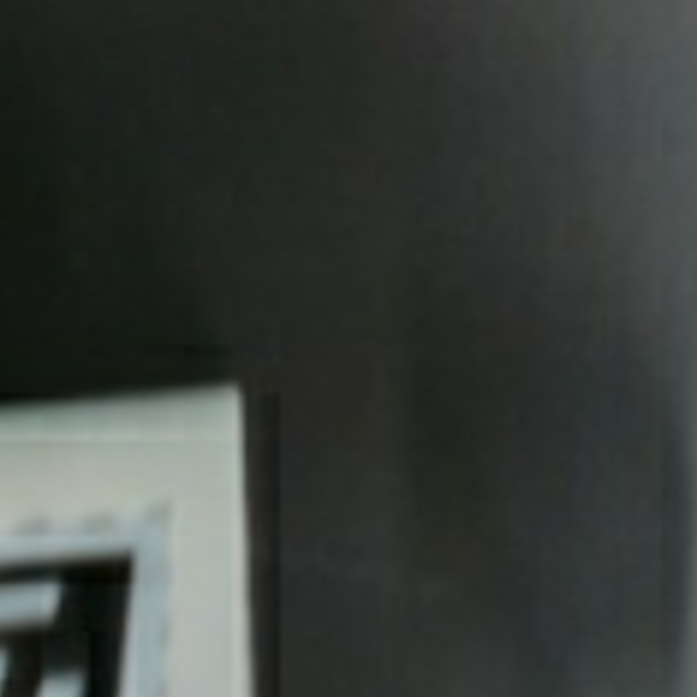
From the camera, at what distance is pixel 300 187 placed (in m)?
0.085

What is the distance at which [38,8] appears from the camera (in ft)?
0.262

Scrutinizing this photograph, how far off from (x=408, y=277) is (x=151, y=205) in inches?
0.94

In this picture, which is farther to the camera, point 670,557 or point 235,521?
point 670,557

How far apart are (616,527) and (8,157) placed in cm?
6.1

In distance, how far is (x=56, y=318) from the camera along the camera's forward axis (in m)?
0.085

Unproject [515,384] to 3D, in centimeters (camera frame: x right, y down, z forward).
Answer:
(1.6, 0.2, 9.1)

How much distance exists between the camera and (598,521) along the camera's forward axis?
3.73 inches

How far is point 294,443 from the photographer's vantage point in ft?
0.293

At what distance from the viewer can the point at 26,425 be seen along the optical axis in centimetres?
8.5

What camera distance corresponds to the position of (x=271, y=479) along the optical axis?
9.0 cm

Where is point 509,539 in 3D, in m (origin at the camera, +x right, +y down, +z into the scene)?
(0.016, 0.011, 0.094)

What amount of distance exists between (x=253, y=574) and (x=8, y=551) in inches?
1.00

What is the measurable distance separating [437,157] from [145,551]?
3.3cm

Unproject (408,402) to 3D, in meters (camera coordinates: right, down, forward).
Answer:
(0.006, 0.003, 0.090)

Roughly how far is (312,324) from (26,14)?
30mm

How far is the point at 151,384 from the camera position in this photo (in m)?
0.087

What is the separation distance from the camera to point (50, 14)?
80mm

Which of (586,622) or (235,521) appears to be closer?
(235,521)
